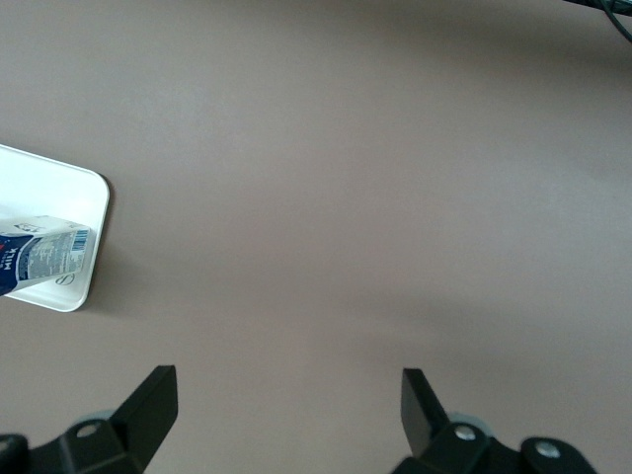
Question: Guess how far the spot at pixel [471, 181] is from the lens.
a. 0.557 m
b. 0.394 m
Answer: a

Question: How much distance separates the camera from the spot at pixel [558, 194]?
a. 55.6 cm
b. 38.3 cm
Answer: a

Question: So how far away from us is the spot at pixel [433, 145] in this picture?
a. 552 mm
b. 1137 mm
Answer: a

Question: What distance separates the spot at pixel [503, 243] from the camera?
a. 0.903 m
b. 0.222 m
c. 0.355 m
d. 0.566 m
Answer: d

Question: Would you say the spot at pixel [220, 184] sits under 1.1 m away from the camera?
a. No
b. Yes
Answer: b

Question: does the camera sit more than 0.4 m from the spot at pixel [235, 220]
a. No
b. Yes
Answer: b

